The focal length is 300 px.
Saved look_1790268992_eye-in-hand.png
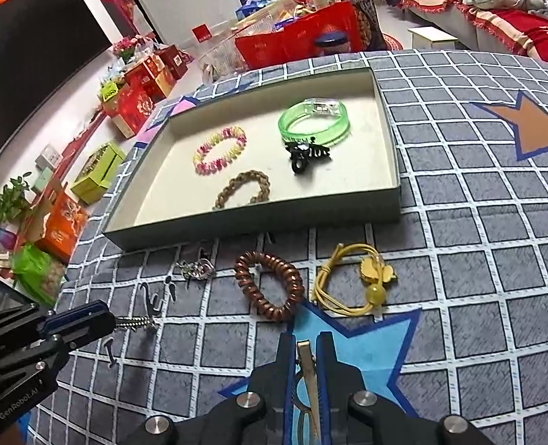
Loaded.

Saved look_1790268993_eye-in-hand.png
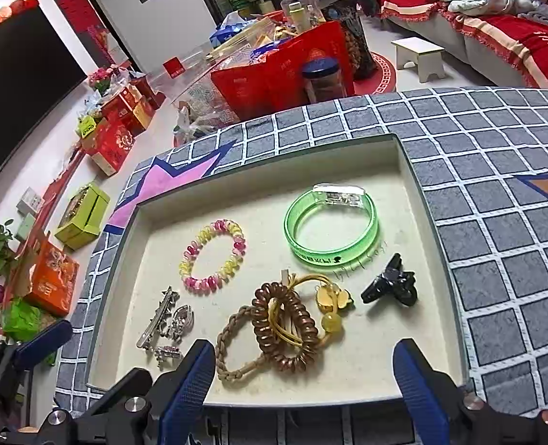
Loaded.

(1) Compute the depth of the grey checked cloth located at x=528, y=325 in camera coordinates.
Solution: It's roughly 0.133 meters from the lens.
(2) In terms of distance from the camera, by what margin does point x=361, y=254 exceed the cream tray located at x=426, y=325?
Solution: By about 0.049 meters.
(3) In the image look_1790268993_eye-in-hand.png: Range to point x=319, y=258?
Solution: It's roughly 0.209 meters from the lens.
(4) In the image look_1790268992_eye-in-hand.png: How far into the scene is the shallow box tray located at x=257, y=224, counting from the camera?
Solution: Somewhere near 0.235 meters.
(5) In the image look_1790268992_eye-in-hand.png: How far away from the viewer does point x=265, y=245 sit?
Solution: Depth: 0.236 meters.
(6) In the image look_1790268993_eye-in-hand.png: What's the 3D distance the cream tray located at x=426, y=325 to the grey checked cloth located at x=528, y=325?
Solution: It's about 0.076 meters.
